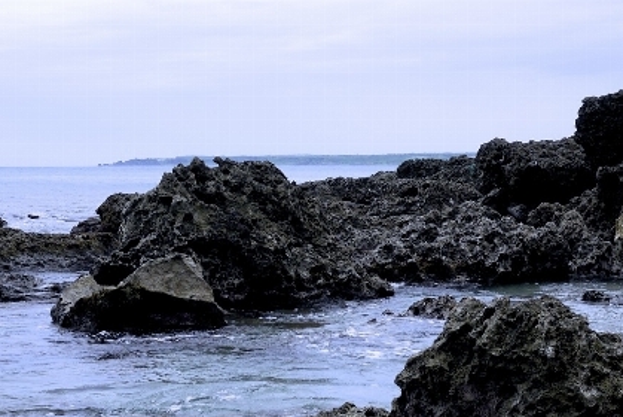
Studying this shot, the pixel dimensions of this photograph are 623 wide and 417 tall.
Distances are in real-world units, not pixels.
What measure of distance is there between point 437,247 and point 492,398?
15.6 meters

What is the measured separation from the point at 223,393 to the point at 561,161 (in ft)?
60.4

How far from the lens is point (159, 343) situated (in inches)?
571

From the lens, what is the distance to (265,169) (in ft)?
64.5

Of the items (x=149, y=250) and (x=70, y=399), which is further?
(x=149, y=250)

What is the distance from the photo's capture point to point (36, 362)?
13.0 m

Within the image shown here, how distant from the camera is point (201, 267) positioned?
17318 mm

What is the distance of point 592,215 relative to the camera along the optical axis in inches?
947

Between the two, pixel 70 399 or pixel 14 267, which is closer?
pixel 70 399

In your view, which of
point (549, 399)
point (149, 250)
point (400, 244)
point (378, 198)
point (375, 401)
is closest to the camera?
point (549, 399)

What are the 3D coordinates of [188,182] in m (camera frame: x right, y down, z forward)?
(-2.22, -0.46, 18.51)

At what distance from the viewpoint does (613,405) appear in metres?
6.31

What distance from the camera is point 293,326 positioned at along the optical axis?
16.0 meters

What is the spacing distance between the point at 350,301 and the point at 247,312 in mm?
2145

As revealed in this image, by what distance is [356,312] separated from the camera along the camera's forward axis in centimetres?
1757

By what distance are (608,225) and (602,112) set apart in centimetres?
398

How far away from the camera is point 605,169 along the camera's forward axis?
23.3 m

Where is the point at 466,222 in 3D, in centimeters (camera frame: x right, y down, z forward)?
(354, 33, 2368)

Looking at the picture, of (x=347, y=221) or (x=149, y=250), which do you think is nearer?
(x=149, y=250)

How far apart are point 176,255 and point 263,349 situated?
3061 mm

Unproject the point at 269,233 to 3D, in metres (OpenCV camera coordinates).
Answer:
(-0.74, 0.44, 18.33)

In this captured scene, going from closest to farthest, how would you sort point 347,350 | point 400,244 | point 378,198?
point 347,350 < point 400,244 < point 378,198

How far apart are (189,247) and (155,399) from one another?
6832 millimetres
